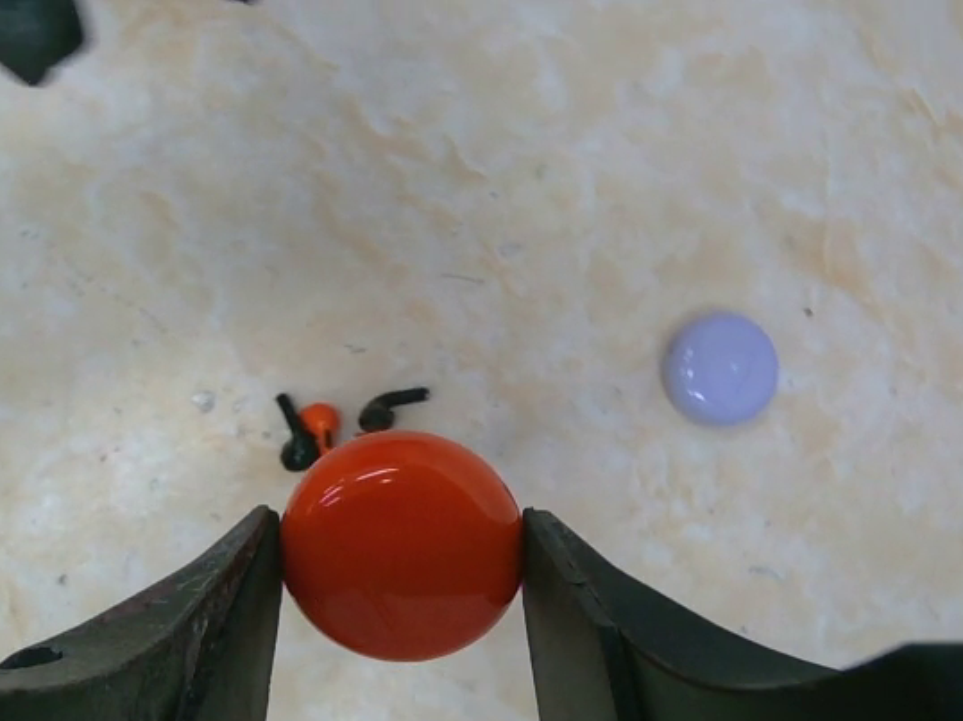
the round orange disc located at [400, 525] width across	45 millimetres
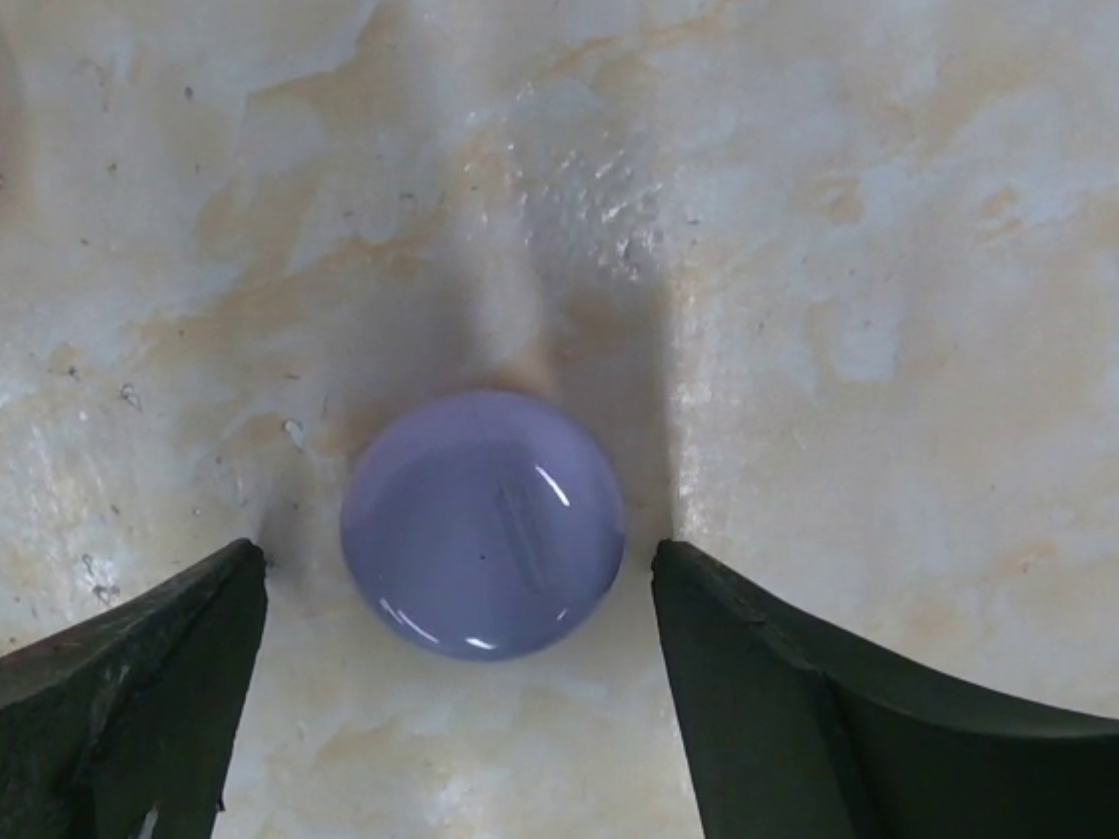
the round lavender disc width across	47 millimetres
